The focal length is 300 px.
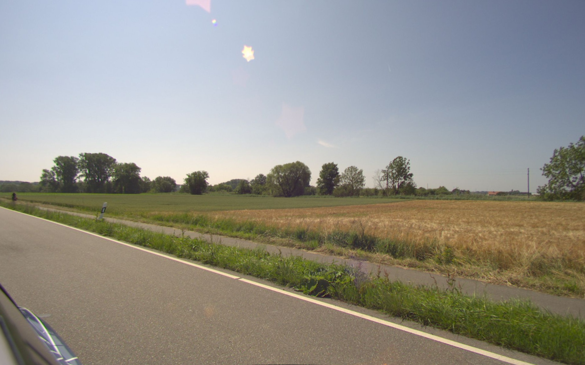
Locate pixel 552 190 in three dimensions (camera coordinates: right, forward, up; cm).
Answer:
(5824, 6694, -204)

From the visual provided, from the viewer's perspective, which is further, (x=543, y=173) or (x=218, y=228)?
(x=543, y=173)

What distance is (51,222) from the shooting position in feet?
49.8

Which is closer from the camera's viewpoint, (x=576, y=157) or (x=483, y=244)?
(x=483, y=244)

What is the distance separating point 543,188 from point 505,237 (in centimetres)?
7941

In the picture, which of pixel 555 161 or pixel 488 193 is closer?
pixel 555 161

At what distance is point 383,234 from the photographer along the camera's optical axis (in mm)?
9662

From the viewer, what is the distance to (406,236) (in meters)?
9.41

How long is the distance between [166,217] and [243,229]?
24.6 feet

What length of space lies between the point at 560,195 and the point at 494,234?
7974 cm

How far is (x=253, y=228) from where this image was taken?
42.7 ft

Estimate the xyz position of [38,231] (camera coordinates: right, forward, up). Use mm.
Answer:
(-9268, 11301, -1818)

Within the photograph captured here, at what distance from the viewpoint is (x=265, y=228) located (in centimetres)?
1239

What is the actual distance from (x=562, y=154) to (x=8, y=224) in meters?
88.6

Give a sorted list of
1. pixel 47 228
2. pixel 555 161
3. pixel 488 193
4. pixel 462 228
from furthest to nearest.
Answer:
pixel 488 193
pixel 555 161
pixel 47 228
pixel 462 228

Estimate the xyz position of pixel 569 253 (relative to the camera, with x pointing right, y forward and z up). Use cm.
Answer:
(623, 674, -156)

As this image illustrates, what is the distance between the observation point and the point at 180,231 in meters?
14.2

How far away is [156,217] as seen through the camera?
60.0 feet

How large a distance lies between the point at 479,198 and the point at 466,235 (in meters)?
74.5

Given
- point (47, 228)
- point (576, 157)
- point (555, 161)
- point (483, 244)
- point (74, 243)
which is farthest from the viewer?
point (555, 161)

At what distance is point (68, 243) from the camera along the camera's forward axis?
872cm

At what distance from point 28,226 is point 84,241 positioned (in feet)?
19.8

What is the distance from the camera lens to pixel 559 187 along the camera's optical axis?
64.7 m
